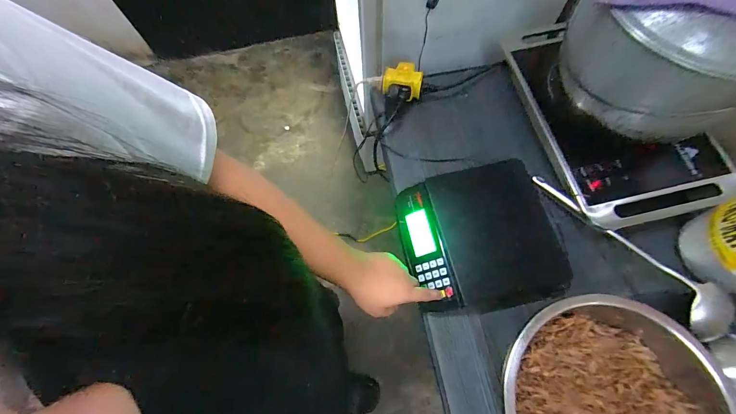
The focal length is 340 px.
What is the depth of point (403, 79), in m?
0.67
